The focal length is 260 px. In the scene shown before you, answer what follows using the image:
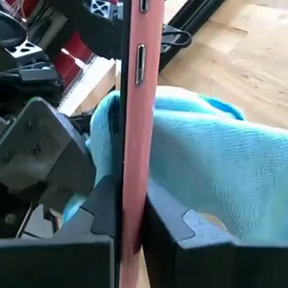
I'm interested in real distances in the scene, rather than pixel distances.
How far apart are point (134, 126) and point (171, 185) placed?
0.254 ft

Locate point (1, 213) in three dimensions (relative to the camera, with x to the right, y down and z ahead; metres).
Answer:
(-0.108, 0.053, 0.184)

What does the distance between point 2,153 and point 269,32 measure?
0.407m

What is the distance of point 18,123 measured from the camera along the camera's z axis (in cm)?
14.9

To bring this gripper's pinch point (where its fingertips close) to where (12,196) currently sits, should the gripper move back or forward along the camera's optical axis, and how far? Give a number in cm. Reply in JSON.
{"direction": "forward", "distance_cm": 7.6}

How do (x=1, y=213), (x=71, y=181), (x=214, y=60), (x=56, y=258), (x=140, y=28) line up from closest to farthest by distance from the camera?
(x=56, y=258) → (x=140, y=28) → (x=71, y=181) → (x=1, y=213) → (x=214, y=60)

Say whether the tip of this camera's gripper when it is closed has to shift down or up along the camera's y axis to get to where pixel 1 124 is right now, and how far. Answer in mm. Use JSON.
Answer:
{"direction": "up", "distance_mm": 32}

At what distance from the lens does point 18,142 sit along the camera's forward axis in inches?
5.87

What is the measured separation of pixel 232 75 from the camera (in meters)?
0.413

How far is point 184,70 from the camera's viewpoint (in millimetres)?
491

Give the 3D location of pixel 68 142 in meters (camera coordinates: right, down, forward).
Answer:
(-0.044, -0.001, 0.148)

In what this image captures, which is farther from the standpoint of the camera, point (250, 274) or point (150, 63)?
point (150, 63)

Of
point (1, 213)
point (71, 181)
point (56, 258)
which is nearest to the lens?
point (56, 258)

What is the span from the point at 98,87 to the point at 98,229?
2.117 feet

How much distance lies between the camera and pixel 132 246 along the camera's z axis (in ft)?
0.279

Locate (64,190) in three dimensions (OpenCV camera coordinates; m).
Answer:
(-0.047, 0.028, 0.148)

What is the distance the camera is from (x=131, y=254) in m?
0.085

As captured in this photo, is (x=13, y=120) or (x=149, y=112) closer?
(x=149, y=112)

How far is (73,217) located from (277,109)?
1.098 ft

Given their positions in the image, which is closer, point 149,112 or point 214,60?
point 149,112

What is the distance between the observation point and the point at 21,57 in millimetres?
267

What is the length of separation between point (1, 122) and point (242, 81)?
1.120ft

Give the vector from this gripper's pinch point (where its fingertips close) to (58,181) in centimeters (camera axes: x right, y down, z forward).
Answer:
(-4.4, 0.2, 3.5)

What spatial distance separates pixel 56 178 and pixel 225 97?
0.320 m

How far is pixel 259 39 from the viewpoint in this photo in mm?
410

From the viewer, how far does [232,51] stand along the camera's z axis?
17.09 inches

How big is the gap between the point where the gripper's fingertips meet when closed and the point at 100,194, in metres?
0.027
